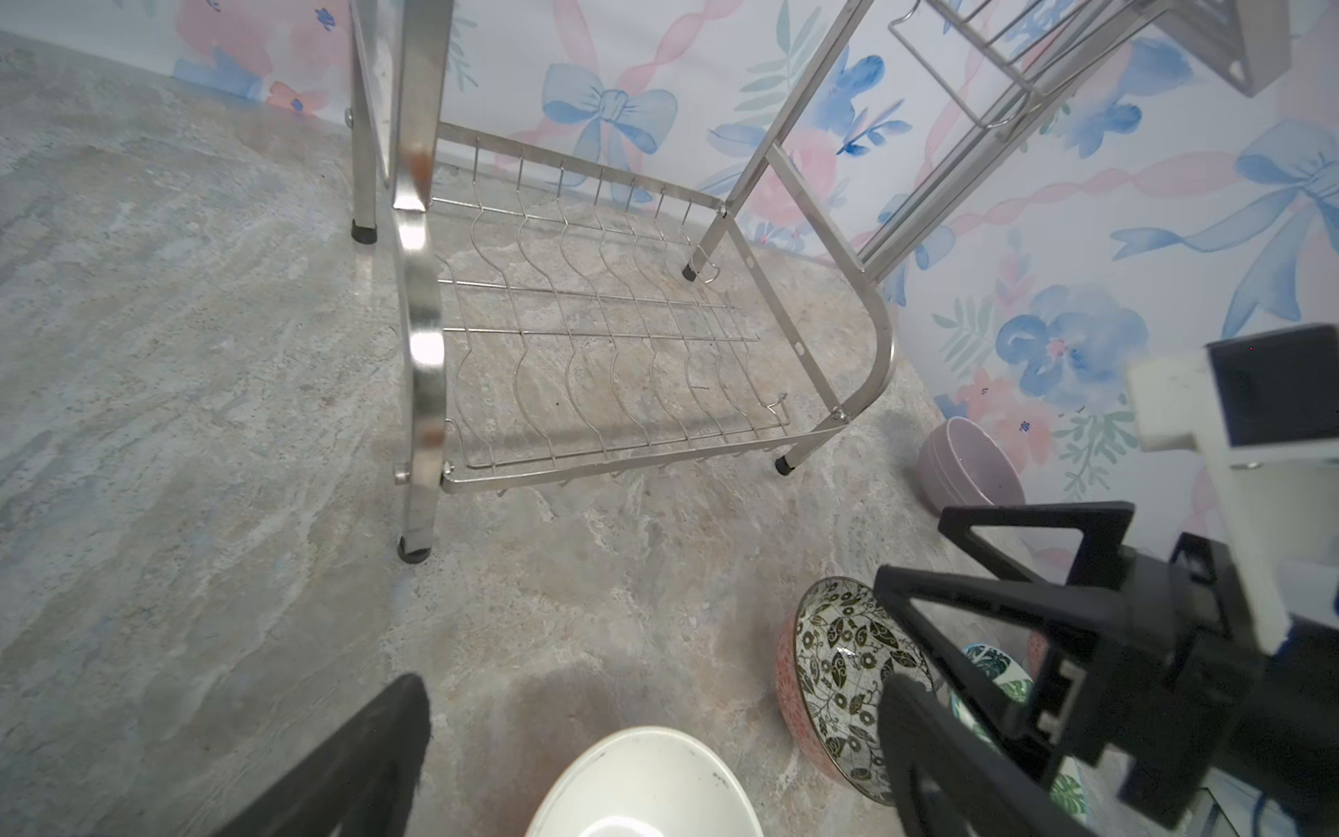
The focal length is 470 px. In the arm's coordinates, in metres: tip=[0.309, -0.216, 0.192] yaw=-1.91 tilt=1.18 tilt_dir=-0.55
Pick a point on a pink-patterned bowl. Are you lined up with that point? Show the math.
Pink-patterned bowl: pixel (844, 646)
Spot straight below the gripper: (481, 773)
Offset right in the image ≈ 0.239 m
Offset up in the image ≈ 0.074 m
Image right, in the arm's axes = (cos(yaw), sin(yaw)) = (cos(-1.91), sin(-1.91)) = (-0.333, -0.943)
Image up, in the arm's axes = (-sin(yaw), cos(yaw)) = (0.943, -0.333)
Move = offset right * image right + offset up * image up = 0.239 * (-0.333, -0.943) + 0.074 * (0.943, -0.333) = (-0.010, -0.250) m
Target = tip + move = (0.309, -0.216) + (-0.010, -0.250) = (0.299, -0.466) m
Distance to move = sqrt((-0.010)^2 + (-0.250)^2) = 0.250 m
Lined up (within 0.02 m)? 0.250 >= 0.02, so no
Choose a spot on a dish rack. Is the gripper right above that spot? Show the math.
Dish rack: pixel (569, 315)
Spot straight below the gripper: (481, 773)
Offset right in the image ≈ 0.008 m
Offset up in the image ≈ 0.303 m
Image right, in the arm's axes = (cos(yaw), sin(yaw)) = (cos(-1.91), sin(-1.91)) = (-0.333, -0.943)
Image up, in the arm's axes = (-sin(yaw), cos(yaw)) = (0.943, -0.333)
Move = offset right * image right + offset up * image up = 0.008 * (-0.333, -0.943) + 0.303 * (0.943, -0.333) = (0.283, -0.108) m
Target = tip + move = (0.309, -0.216) + (0.283, -0.108) = (0.592, -0.324) m
Distance to move = sqrt(0.283^2 + (-0.108)^2) = 0.303 m
Lined up (within 0.02 m)? 0.303 >= 0.02, so no
